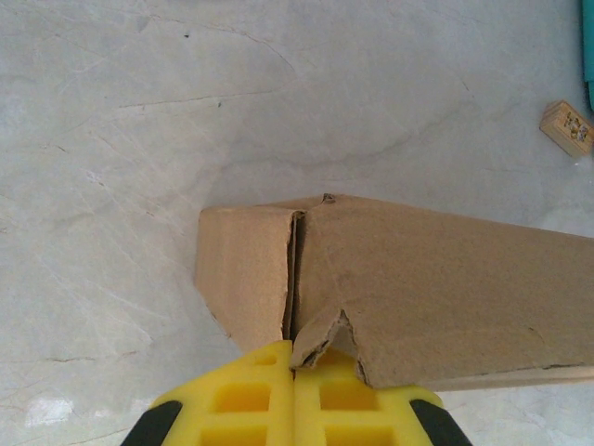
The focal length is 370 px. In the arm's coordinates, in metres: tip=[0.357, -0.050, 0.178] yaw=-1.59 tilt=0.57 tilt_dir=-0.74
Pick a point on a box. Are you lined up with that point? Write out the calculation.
Box: pixel (440, 301)
Where the gripper would land: (261, 331)
Gap right in the image ≈ 0.033 m
Gap up in the image ≈ 0.016 m
Image right, in the arm's axes = (cos(yaw), sin(yaw)) = (cos(-1.59), sin(-1.59)) = (-0.019, -1.000)
Image up, in the arm's axes = (-sin(yaw), cos(yaw)) = (1.000, -0.019)
Move = gap right × image right + gap up × image up = 0.033 × (-0.019, -1.000) + 0.016 × (1.000, -0.019) = (0.015, -0.033) m
New position = tip + move = (0.357, -0.050) + (0.015, -0.033) = (0.372, -0.083) m
Length of the move = √(0.015² + (-0.033)²) = 0.036 m
Lined up (within 0.02 m)? 0.036 ≥ 0.02, so no
